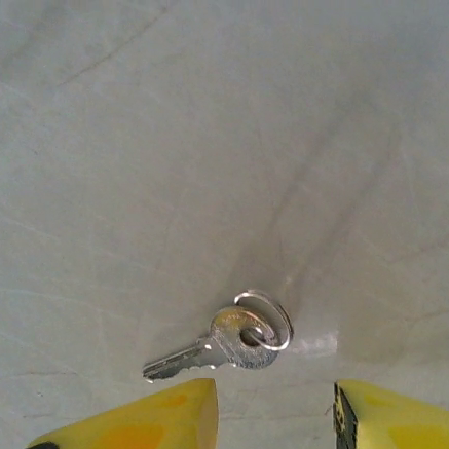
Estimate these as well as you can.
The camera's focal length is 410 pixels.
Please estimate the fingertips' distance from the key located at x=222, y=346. roughly 2.3 cm
